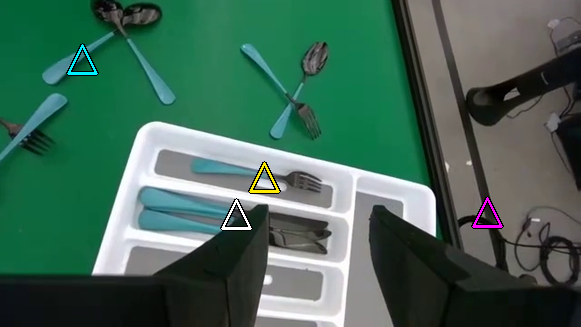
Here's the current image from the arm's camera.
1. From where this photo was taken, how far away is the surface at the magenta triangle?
163.1 cm
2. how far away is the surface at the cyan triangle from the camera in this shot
35.1 cm
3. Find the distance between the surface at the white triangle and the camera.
35.3 cm
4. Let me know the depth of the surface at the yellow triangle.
37.7 cm
